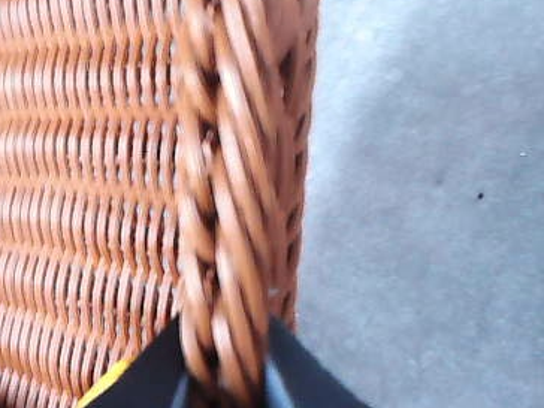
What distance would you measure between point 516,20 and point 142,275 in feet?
1.055

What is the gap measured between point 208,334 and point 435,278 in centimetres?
29.2

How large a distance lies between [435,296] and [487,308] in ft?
0.088

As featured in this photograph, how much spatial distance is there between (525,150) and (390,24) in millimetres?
126

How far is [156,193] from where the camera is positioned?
0.177 meters

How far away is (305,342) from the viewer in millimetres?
387

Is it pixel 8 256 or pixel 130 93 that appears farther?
pixel 8 256

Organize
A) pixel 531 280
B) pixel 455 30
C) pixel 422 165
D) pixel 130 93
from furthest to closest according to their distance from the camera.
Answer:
1. pixel 455 30
2. pixel 422 165
3. pixel 531 280
4. pixel 130 93

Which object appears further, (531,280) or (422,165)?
(422,165)

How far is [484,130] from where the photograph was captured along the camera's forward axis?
0.393 meters

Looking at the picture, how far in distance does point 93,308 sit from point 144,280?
2.2 cm

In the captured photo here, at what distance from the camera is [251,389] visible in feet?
0.323

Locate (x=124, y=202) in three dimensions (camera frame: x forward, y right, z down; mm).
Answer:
(184, -41, 0)

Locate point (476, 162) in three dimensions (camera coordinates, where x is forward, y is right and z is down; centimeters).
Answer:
(38.9, 11.5, -2.4)

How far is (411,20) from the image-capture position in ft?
1.446

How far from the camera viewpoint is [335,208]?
1.348 ft

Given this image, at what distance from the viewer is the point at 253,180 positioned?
0.314 ft

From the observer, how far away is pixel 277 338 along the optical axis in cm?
11.2

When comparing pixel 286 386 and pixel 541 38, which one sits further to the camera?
pixel 541 38

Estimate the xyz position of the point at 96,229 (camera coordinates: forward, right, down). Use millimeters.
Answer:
(189, -50, 7)

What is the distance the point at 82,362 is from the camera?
0.630ft

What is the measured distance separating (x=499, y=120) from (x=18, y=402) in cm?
29.9

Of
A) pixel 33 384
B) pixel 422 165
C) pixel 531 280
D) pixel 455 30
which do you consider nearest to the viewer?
pixel 33 384
